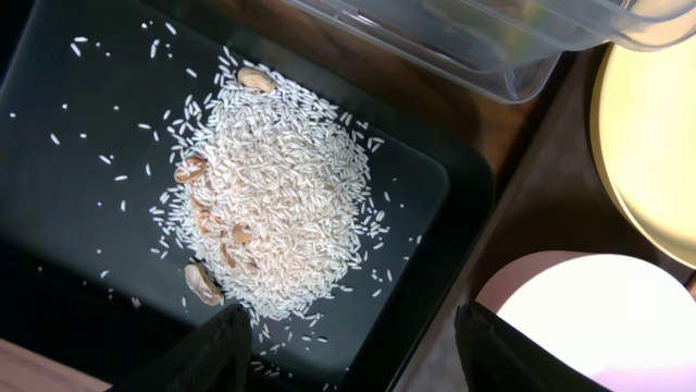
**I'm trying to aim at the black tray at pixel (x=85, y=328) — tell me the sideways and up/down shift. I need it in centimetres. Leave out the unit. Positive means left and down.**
[14.6, 7.8]

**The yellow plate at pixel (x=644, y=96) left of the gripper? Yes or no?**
No

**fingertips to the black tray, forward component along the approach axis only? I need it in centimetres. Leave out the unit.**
7.0

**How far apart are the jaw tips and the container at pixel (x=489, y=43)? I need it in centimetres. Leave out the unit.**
16.0

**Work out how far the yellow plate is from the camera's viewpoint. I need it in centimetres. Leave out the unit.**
20.1

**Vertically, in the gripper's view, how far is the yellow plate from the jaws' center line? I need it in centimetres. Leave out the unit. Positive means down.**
-3.6

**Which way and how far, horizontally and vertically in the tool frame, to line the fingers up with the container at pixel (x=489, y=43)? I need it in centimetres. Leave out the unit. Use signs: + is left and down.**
[-7.3, -6.4]

